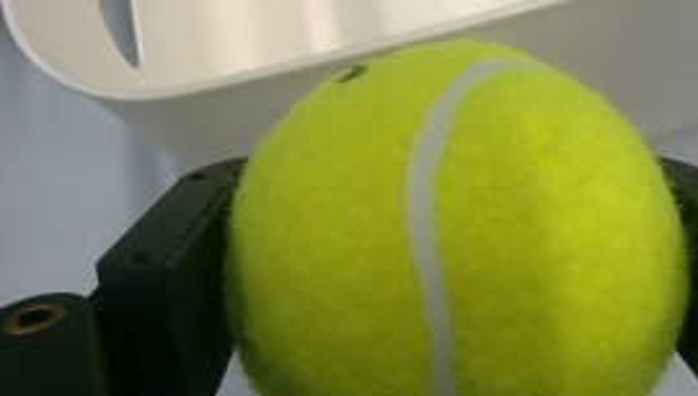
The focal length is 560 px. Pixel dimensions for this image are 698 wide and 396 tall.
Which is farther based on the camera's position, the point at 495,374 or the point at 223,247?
the point at 223,247

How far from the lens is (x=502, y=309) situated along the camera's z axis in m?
0.064

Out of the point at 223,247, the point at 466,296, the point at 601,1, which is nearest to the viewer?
the point at 466,296

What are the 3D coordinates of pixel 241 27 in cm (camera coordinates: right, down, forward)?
(-5.3, -8.5, 28.8)

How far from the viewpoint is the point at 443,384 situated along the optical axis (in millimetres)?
65

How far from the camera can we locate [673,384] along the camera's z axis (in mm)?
213

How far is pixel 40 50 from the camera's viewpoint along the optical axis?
12.4 centimetres

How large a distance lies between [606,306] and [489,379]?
0.017 metres

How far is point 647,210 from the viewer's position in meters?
0.071

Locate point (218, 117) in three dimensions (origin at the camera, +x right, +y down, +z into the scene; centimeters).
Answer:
(-2.8, -1.7, 12.6)

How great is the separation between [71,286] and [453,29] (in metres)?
0.235

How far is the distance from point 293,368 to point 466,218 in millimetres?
30

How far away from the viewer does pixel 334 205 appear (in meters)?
0.070

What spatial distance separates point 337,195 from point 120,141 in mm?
245

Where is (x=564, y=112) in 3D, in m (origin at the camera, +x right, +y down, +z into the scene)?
(0.028, -0.011, 0.072)

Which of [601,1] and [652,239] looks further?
[601,1]

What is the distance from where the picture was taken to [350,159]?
0.071 m

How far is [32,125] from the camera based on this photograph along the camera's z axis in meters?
0.299

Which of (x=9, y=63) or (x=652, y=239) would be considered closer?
(x=652, y=239)

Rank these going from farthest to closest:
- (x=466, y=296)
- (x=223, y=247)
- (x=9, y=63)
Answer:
1. (x=9, y=63)
2. (x=223, y=247)
3. (x=466, y=296)

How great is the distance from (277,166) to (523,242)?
0.034 metres

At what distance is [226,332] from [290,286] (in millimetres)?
22

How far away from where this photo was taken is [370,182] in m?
0.068
